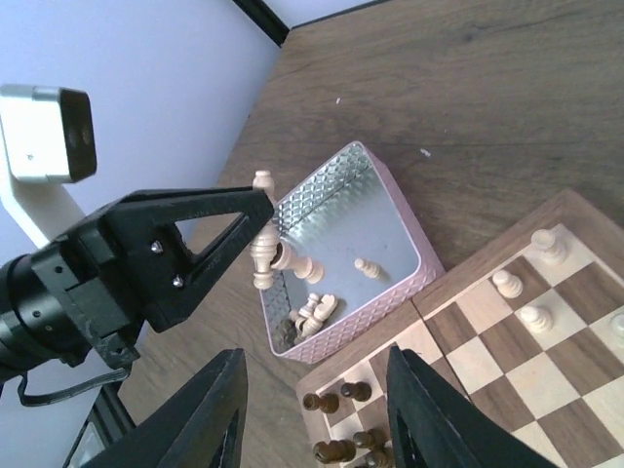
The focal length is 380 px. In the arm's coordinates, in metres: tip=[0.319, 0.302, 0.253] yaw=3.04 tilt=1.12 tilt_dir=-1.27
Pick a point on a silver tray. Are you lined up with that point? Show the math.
Silver tray: at (336, 336)
Spot straight below the gripper: (529, 425)
Offset right in the image ≈ -0.142 m
Offset up in the image ≈ 0.079 m
Image right, in the arm's axes = (cos(yaw), sin(yaw)) = (cos(3.04), sin(3.04)) = (-0.995, 0.101)
Image up, in the arm's axes = (-sin(yaw), cos(yaw)) = (-0.101, -0.995)
Move = offset right · image right + offset up · image up = -0.142 · (-0.995, 0.101) + 0.079 · (-0.101, -0.995) = (0.133, -0.093) m
New position = tip + move = (0.319, 0.302) + (0.133, -0.093) = (0.452, 0.209) m
Length of the move = √(0.133² + (-0.093)²) = 0.162 m
Lined up (within 0.02 m)? 0.162 ≥ 0.02, so no
